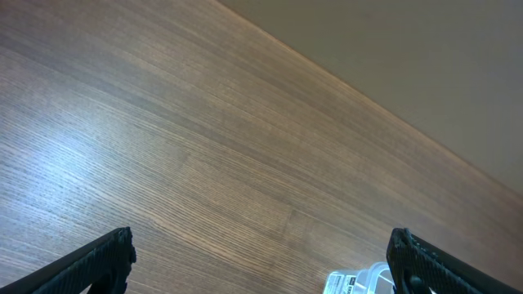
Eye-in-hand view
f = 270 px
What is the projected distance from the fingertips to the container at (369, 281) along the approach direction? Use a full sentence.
Only counting the approach direction, the container at (369, 281) is forward of the fingertip plane by 11.6cm.
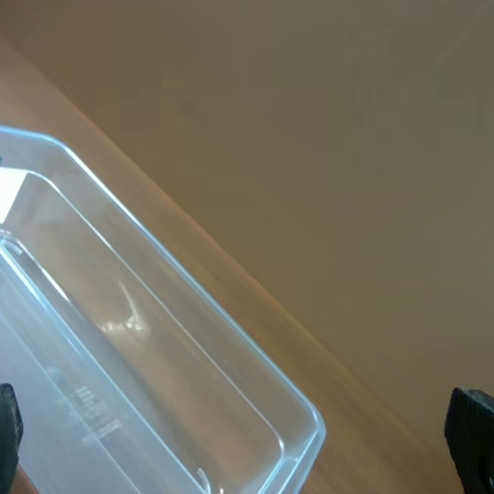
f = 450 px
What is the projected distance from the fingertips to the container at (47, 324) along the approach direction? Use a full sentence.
Only counting the approach direction, the container at (47, 324) is forward of the fingertip plane by 11.5cm.
